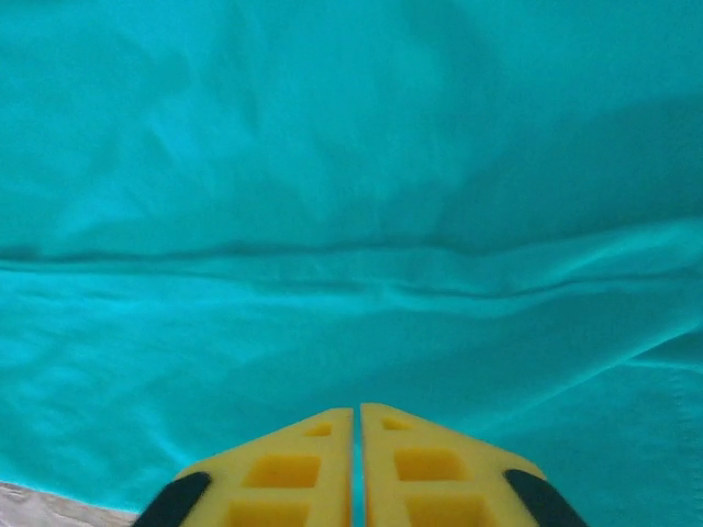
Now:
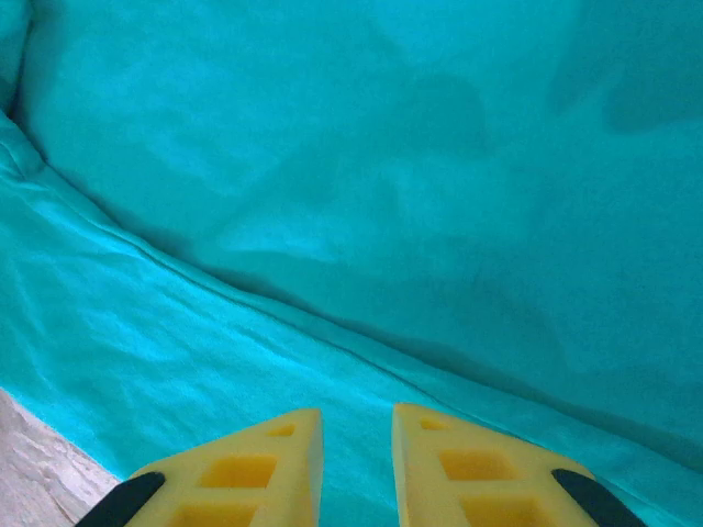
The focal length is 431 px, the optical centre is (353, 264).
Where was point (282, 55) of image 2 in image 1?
[157, 191]
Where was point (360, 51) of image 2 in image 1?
[217, 187]
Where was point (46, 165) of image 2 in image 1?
out of view
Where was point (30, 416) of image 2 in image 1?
out of view
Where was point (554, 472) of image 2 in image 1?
on the gripper
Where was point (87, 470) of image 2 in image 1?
out of view
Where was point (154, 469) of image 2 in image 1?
on the gripper
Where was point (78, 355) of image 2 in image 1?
out of view
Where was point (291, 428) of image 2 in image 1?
on the gripper
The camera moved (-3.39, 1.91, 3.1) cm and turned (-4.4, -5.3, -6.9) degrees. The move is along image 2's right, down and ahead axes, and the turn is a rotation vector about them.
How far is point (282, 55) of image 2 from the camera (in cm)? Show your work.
In image 1: (157, 191)
Lens distortion: small
With the camera's turn undone = (157, 191) rotated by (4.4, 5.3, 6.9) degrees = (212, 139)
Disparity in y = 139 - 55 = 84 px
Pixels from centre = 139 - 264 = -125 px
Depth = (focal length * move down - pixels from centre * move ahead) / disparity = (431 * 1.91 - (-125) * 3.1) / 84 = (823.21 - (-387.5)) / 84 = 1210.71 / 84 = 14.4 cm
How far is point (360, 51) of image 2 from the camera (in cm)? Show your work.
In image 1: (217, 187)
Lens distortion: small
With the camera's turn undone = (217, 187) rotated by (4.4, 5.3, 6.9) degrees = (270, 141)
Disparity in x = 270 - 360 = -90 px
Pixels from centre = 270 - 353 = -83 px
Depth = (focal length * move right - pixels from centre * move ahead) / disparity = (431 * (-3.39) - (-83) * 3.1) / (-90) = (-1461.09 - (-257.3)) / (-90) = -1203.79 / (-90) = 13.4 cm
